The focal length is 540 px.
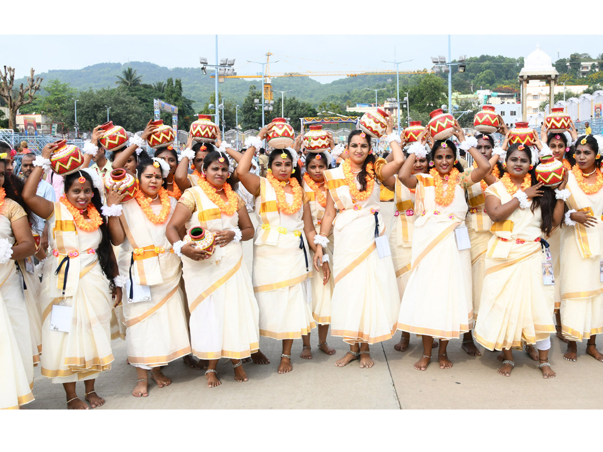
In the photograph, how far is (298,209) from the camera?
4.93 m

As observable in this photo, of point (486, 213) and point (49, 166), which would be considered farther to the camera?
point (486, 213)

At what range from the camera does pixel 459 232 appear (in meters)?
4.85

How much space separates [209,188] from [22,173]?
329 centimetres

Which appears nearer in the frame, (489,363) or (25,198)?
(25,198)

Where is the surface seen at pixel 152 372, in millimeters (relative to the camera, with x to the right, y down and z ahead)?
(-1287, 1267, 4690)

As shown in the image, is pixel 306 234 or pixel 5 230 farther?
pixel 306 234

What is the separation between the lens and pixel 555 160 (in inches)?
179

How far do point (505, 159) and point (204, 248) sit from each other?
2.75 metres

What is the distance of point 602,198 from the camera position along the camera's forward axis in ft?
16.4

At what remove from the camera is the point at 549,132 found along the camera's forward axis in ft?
18.0

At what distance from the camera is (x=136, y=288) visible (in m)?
4.40

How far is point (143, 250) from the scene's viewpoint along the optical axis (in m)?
4.46

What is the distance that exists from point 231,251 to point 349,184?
4.08ft

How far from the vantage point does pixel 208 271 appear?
452 cm

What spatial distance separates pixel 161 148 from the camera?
17.1 feet

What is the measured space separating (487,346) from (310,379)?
152 centimetres

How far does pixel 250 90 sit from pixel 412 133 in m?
76.1

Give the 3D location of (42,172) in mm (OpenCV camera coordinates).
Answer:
(-1943, -401, 4034)

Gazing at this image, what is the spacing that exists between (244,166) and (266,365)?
6.08 ft

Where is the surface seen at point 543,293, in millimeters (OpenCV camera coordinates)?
(2052, 573, 4635)
